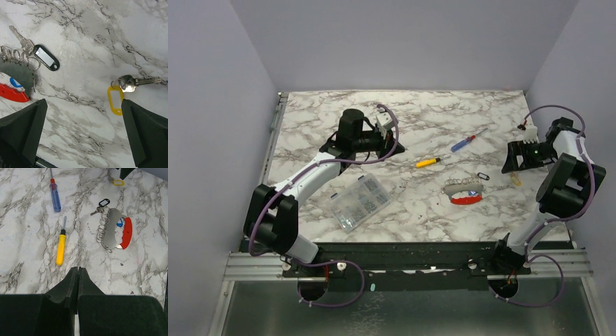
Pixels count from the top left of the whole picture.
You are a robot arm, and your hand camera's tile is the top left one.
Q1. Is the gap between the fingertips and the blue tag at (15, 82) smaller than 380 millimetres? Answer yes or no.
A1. Yes.

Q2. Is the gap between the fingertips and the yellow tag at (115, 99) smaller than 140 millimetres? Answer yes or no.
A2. Yes.

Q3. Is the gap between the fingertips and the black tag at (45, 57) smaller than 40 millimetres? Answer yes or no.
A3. No.

